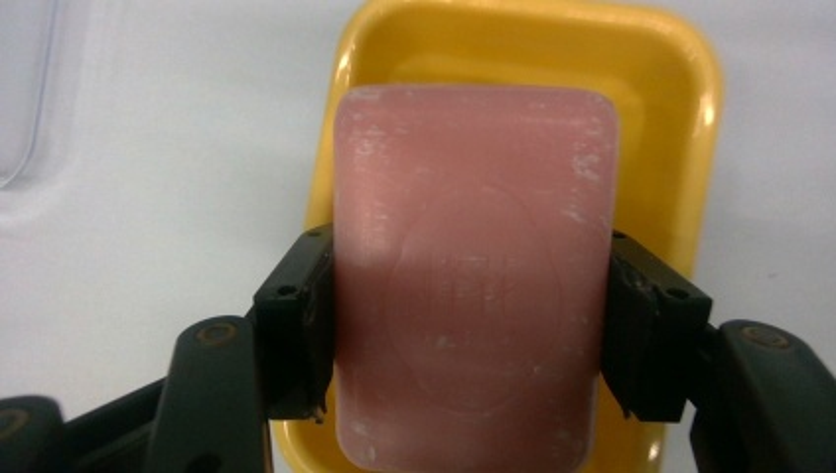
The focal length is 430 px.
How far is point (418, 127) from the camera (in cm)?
6.5
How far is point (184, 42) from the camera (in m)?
0.151
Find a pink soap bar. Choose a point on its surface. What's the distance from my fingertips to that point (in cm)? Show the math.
Where the fingertips would meet: at (451, 261), depth ~ 11.2 cm
Pink soap bar: at (474, 184), depth ~ 6.5 cm
Ahead = object depth - fingertip depth = 6.5 - 11.2 = -4.7 cm
Right of the fingertips ~ 0.0 cm
Down from the fingertips ~ -1.4 cm
Straight-line distance = sqrt(ahead**2 + right**2 + down**2) = sqrt((-4.7)**2 + 0.0**2 + (-1.4)**2) = 4.9 cm
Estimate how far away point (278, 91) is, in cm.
14.7
